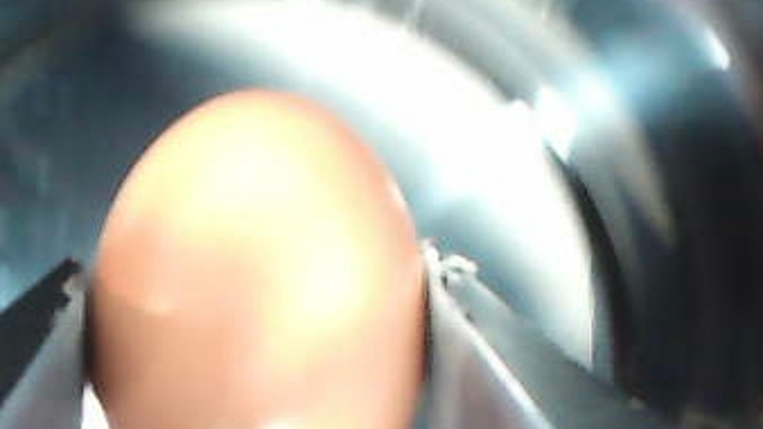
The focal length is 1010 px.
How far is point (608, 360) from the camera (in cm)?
17.6
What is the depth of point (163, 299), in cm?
11.2
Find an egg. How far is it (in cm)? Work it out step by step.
Position in the image: (260, 312)
Endpoints: (91, 328), (425, 328)
Size in the image = 425 - 91 = 334 px
Real size ≈ 3.9 cm
Depth = focal length * real size / size in the image = 1010 * 3.9 / 334 = 11.8 cm
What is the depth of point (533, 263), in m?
0.181
